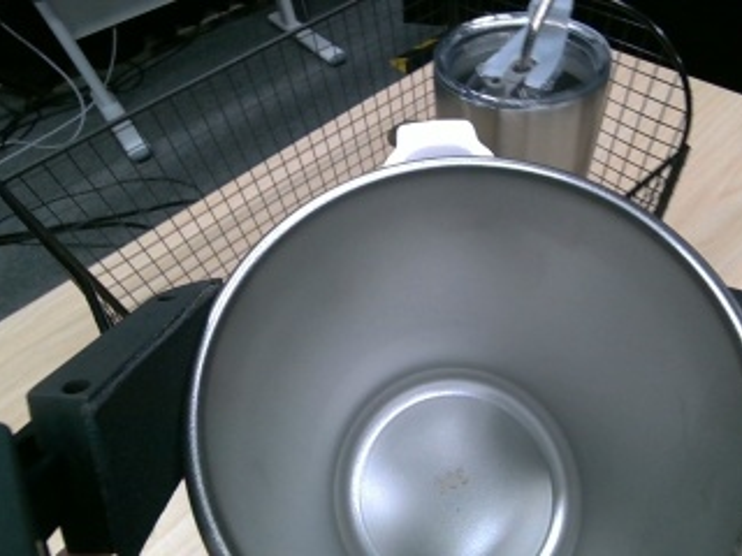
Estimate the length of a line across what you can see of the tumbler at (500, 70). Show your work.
Actual size ≈ 8.4 cm
Opposite edges: (434, 55), (606, 94)
Size in pixels = √((606 - 434)² + (94 - 55)²) = 176 px
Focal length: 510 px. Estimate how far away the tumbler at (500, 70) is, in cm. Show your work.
Distance = focal length · actual size / size in pixels = 510 · 8.4 / 176 = 24.3 cm
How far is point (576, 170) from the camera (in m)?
0.252
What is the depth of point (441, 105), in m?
0.250
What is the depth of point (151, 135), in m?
1.676
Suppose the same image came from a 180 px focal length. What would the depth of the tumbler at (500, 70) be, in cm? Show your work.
Distance = focal length · actual size / size in pixels = 180 · 8.4 / 176 = 8.6 cm
